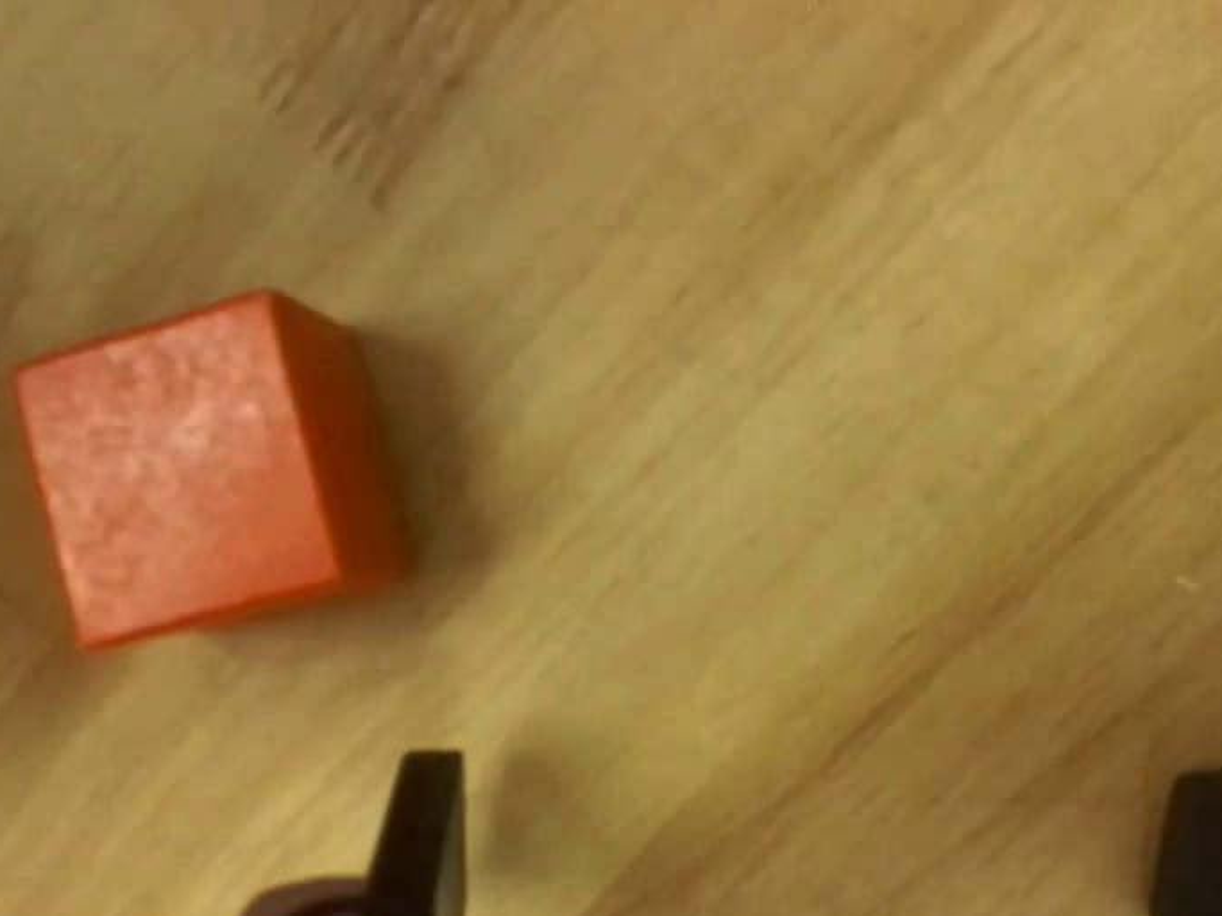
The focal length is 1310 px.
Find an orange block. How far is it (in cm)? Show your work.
Position in the image: (199, 428)
Opposite edges: (45, 507), (375, 424)
Span in pixels = √((375 - 45)² + (507 - 424)²) = 340 px
Actual span ≈ 3.9 cm
Distance = focal length · actual span / span in pixels = 1310 · 3.9 / 340 = 15.0 cm
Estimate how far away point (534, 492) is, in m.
0.165
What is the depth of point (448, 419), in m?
0.166
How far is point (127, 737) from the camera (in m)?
0.176
